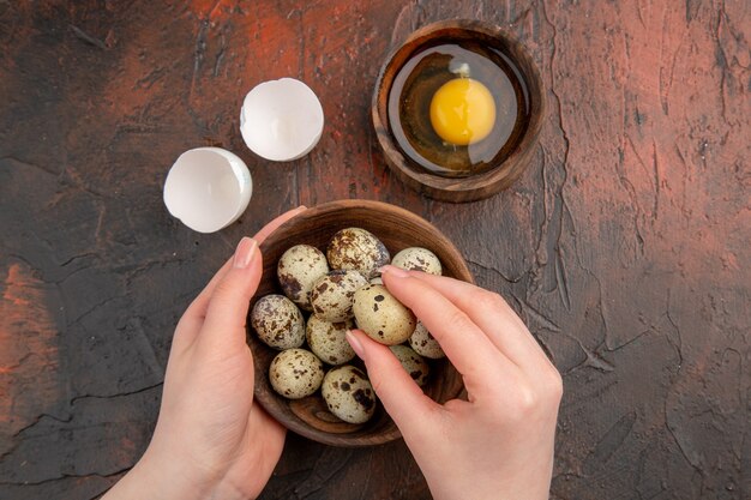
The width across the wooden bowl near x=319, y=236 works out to 122 mm.
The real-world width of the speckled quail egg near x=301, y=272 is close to 24 mm.
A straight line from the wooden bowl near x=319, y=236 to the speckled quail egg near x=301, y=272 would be 29 mm long.
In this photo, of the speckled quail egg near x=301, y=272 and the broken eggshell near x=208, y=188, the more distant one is the broken eggshell.
